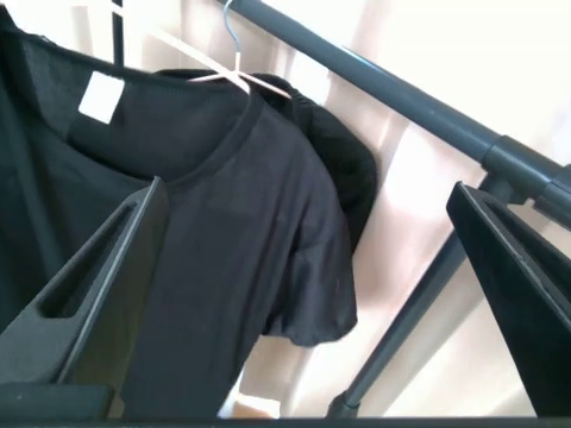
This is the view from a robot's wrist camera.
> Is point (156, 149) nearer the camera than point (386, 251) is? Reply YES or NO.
YES
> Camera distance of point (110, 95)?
16.8in
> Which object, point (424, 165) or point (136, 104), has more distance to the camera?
point (424, 165)
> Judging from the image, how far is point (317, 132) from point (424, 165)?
5.9in
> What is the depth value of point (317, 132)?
19.3in
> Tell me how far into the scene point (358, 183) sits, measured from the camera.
21.7in
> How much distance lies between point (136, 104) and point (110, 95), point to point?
1.2in
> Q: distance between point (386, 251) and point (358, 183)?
5.3in
